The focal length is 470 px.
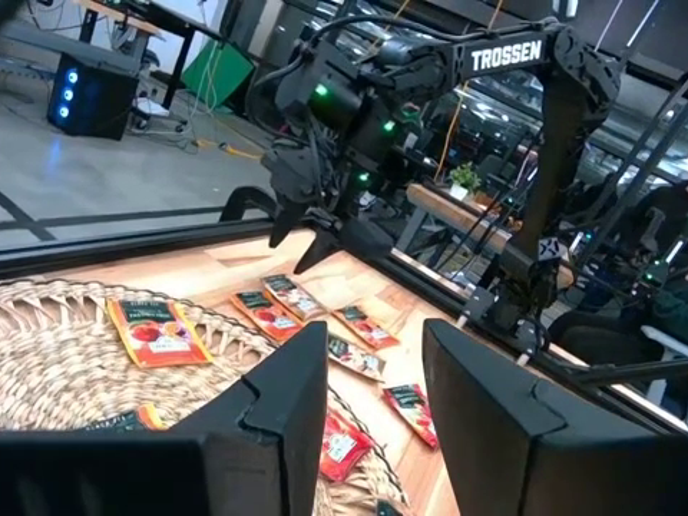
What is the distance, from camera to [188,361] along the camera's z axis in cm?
35.2

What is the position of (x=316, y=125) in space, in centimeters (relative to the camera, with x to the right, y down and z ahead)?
(-2.8, -13.3, 46.7)

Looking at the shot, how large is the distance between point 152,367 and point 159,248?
20.1 cm

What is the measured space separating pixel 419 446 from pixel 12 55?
3.974 m

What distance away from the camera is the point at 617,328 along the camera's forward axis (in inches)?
83.11

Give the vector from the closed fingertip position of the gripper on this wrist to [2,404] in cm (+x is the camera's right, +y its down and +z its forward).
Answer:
(-20.0, 6.2, 14.4)

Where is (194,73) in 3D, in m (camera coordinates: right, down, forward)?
(-1.362, -1.673, 4.196)

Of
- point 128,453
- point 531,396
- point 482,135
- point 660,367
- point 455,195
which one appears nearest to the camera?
point 128,453

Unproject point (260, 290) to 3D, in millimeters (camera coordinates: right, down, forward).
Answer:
(-97, 37, 535)

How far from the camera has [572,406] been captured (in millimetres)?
66

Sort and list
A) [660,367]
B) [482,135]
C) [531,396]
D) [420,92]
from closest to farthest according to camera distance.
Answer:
[531,396] → [420,92] → [660,367] → [482,135]

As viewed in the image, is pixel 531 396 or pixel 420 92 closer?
pixel 531 396

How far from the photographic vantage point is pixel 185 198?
2999 millimetres

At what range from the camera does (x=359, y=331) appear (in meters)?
0.550

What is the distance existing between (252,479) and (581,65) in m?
0.599

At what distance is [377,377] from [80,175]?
269.9 centimetres

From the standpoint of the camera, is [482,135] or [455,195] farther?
[482,135]

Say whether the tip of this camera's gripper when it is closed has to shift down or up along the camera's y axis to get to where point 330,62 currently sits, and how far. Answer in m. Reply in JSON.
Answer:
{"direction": "up", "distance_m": 0.204}

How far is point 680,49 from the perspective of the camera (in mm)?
3130

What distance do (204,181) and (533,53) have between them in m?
3.192

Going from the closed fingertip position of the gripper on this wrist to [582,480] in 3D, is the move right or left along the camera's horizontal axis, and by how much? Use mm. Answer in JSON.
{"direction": "right", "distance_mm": 17}

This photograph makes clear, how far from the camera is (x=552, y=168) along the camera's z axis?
1.999ft

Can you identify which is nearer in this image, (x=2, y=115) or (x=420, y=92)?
(x=420, y=92)

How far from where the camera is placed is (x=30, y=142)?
2.703 metres

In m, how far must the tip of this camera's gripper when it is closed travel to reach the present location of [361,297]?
0.549

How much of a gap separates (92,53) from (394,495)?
145.81 inches

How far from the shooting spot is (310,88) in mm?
431
